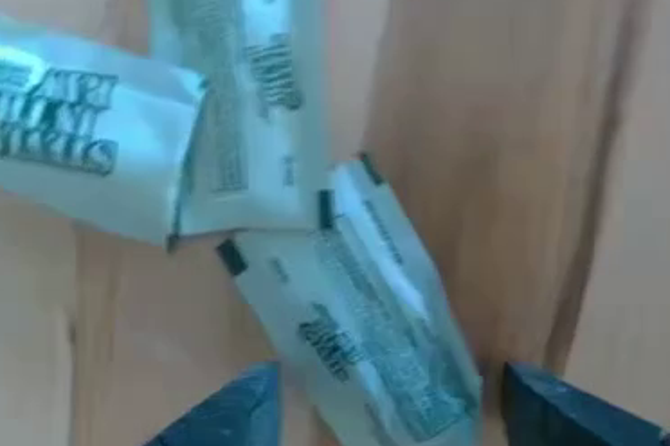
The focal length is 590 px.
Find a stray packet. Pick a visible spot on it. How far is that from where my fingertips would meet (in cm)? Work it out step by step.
Where the fingertips would meet: at (401, 386), depth ~ 10.9 cm
Stray packet: at (24, 110), depth ~ 11.1 cm
Forward = object depth - fingertip depth = 11.1 - 10.9 = 0.2 cm
Right of the fingertips ~ -7.1 cm
Down from the fingertips ~ -5.2 cm
Total distance = sqrt(forward**2 + right**2 + down**2) = sqrt(0.2**2 + (-7.1)**2 + (-5.2)**2) = 8.8 cm
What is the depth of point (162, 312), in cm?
11.9
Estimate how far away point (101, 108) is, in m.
0.111
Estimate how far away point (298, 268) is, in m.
0.110
